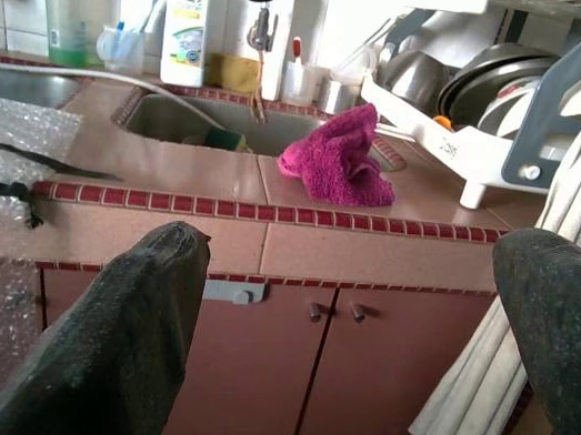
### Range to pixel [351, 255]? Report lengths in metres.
0.477 m

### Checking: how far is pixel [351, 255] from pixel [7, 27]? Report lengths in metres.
0.804 m

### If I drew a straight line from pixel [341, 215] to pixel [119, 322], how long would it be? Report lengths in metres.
0.411 m

